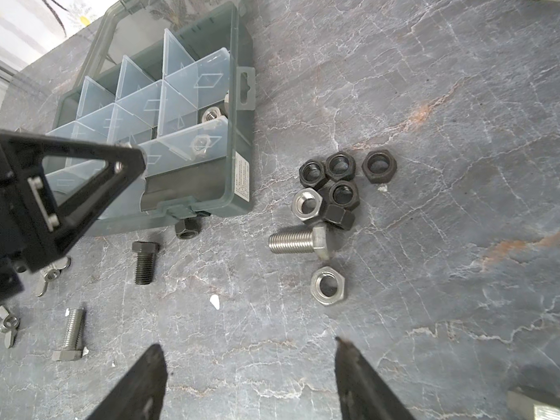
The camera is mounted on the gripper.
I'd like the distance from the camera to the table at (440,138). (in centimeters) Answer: 20.7 cm
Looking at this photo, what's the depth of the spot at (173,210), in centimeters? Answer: 22.7 cm
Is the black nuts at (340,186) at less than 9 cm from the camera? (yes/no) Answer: no
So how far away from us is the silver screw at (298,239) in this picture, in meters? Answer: 0.210 m
